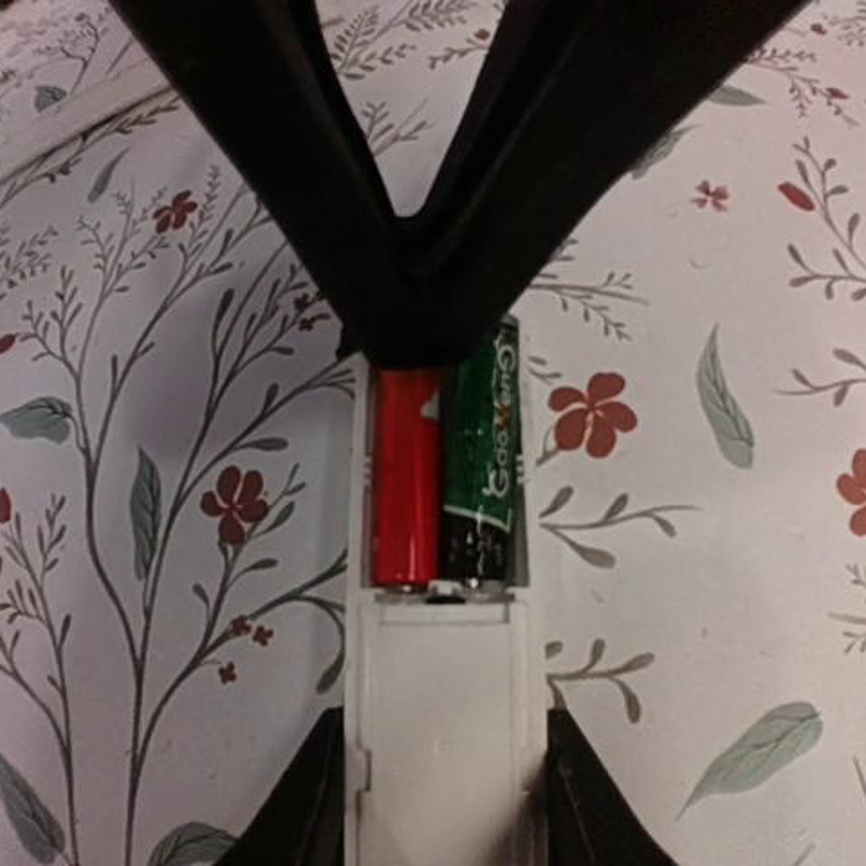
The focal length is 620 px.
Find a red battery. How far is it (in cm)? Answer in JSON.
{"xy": [406, 451], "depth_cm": 9.5}
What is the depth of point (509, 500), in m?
0.09
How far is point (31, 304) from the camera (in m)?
0.15
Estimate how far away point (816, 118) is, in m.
0.15
